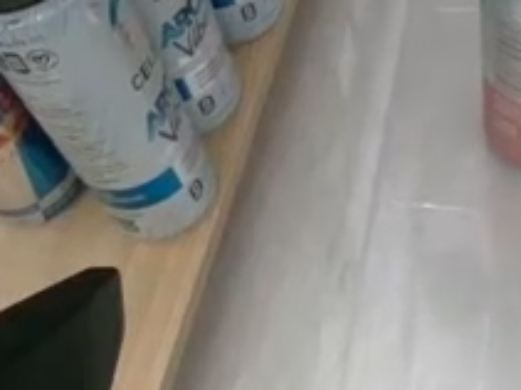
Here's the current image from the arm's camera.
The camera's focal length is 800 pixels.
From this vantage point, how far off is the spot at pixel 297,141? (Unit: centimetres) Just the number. 46.2
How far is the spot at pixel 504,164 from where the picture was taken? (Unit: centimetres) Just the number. 42.0
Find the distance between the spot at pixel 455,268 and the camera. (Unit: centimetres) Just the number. 39.4
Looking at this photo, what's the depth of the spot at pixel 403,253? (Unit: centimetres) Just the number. 40.7
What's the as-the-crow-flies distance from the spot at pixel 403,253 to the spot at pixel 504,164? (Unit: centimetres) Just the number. 7.5
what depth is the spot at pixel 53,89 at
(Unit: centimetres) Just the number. 29.7
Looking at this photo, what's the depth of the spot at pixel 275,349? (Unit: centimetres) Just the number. 39.5
